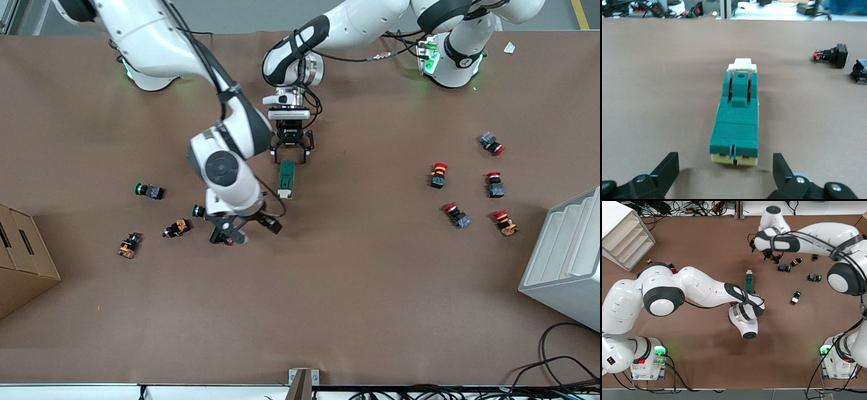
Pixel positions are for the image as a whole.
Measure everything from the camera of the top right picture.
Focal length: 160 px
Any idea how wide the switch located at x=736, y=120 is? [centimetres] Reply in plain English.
4.3 centimeters, roughly.
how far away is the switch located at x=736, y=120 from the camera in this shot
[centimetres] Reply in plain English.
About 15.8 centimeters.
